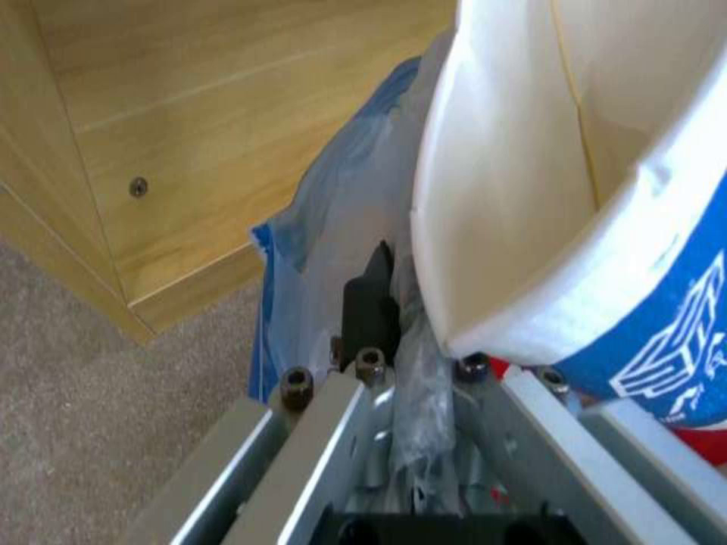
Question: Estimate depth: pixel <290, 505>. Roughly is fine. Write numbers in words.
Answer: sixty-three millimetres

Question: Are the camera and pixel <183, 287> separated by more than 500 millimetres? (yes/no)
Answer: no

Question: Does pixel <165, 63> fall at a range of less than 230 millimetres from the camera? (yes/no)
Answer: no

Question: Tell me the distance from the camera to pixel <88, 181>. Roughly is fine. Write numbers in words.
Answer: three hundred two millimetres

Question: distance between pixel <139, 456> and pixel <183, 287>? Roughly is fine. Write numbers in words.
Answer: one hundred thirty-one millimetres

Question: Report the depth value at pixel <88, 497>. Roughly is fine. Write numbers in words.
Answer: three hundred twenty-two millimetres

Question: Say the depth of pixel <139, 456>. Roughly is fine. Write numbers in words.
Answer: three hundred thirty-seven millimetres

Question: Compute the depth of pixel <98, 394> in camera coordinates. Roughly is fine. Write numbers in words.
Answer: three hundred forty-three millimetres

